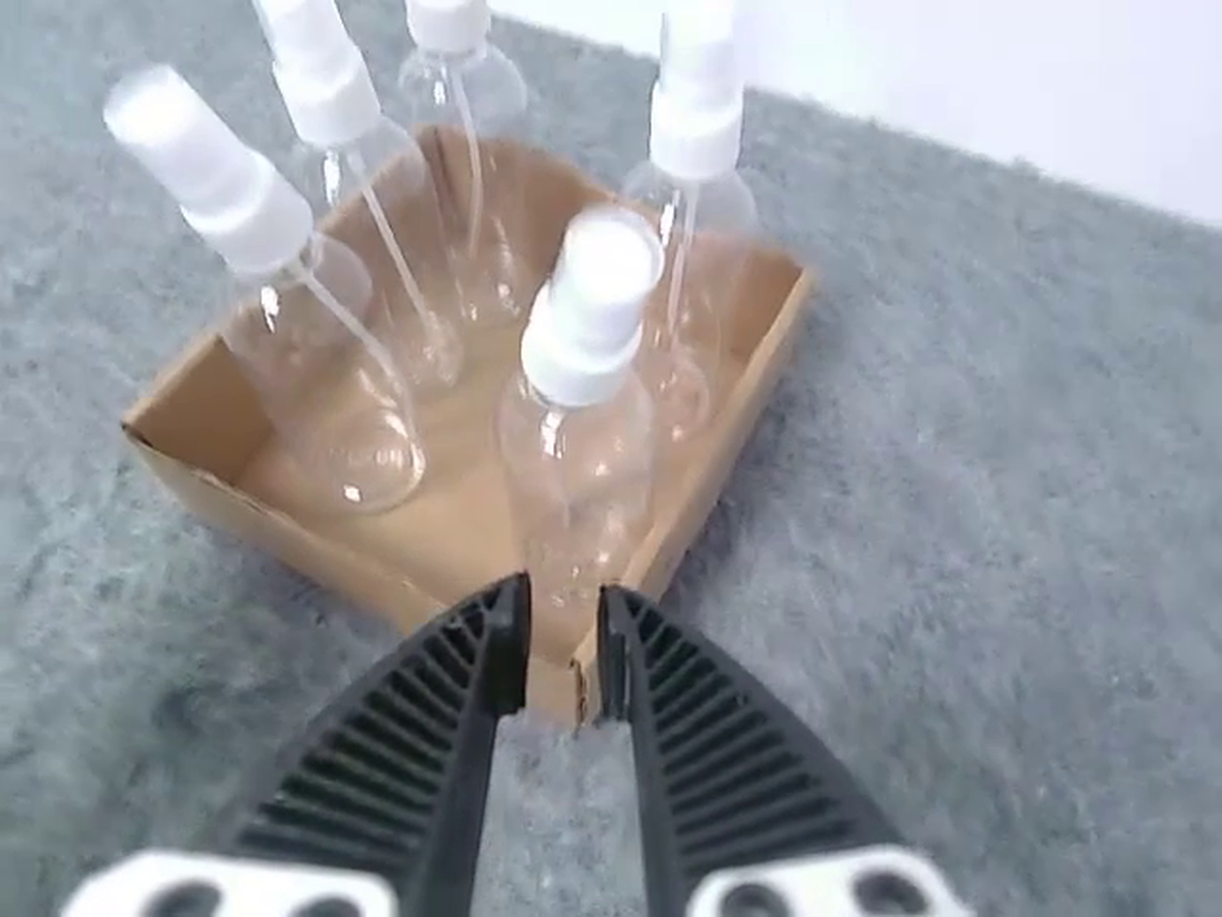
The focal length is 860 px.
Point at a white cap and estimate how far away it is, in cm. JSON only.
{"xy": [583, 333], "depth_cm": 16.3}
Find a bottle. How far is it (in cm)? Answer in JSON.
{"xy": [367, 430], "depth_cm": 30.8}
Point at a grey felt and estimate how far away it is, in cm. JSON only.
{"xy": [957, 553], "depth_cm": 29.7}
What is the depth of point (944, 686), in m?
0.272
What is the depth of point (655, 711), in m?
0.104
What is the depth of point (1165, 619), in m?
0.286
